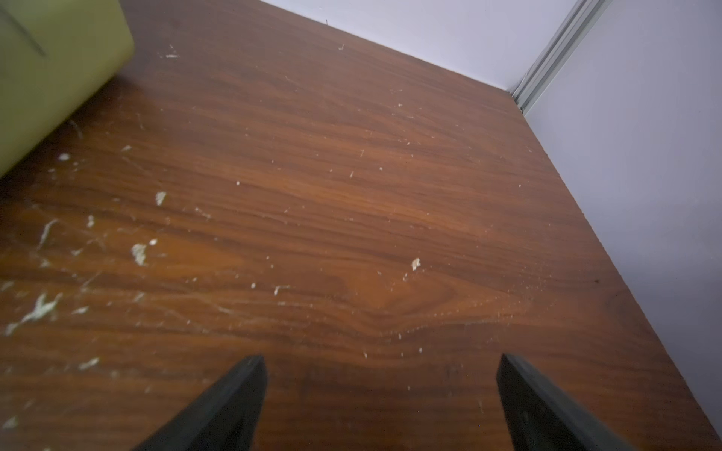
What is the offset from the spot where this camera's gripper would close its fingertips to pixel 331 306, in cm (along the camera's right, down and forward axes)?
(-2.3, -0.5, 5.8)

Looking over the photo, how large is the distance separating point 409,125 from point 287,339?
10.47 inches

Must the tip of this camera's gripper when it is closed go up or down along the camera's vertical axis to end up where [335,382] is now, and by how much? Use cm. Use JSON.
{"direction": "down", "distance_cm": 2.5}

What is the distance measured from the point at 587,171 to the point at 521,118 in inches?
5.89

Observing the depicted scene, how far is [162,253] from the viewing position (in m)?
0.14

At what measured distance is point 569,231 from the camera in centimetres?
29.3

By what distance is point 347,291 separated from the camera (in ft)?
0.53

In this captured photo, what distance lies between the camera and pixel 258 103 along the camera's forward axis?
0.24 meters

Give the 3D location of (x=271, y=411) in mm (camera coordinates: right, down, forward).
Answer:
(-45, 80, 116)

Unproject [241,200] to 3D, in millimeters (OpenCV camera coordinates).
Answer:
(-88, -16, 174)

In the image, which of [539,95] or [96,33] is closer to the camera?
[96,33]

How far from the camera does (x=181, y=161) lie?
0.18 metres

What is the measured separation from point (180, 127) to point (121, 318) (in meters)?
0.14

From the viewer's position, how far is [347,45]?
1.286ft

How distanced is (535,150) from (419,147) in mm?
221

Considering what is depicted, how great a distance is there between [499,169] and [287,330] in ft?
0.99

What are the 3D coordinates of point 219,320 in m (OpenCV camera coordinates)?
(-0.077, 0.045, 0.129)

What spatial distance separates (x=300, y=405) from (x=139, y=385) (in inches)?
2.70

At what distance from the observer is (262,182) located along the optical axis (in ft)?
0.62

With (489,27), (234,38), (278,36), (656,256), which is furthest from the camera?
(489,27)

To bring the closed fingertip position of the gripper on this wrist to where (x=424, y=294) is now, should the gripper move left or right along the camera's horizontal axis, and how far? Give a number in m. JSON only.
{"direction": "right", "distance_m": 0.039}

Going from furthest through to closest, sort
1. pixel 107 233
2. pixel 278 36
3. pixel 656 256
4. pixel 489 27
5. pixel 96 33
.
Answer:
pixel 489 27
pixel 278 36
pixel 656 256
pixel 96 33
pixel 107 233

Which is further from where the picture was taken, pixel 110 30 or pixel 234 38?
pixel 234 38

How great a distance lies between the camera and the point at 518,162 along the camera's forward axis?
34.9 centimetres

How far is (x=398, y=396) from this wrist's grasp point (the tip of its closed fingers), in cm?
5.6

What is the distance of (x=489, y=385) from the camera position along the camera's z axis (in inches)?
6.12

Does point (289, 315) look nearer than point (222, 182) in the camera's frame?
Yes
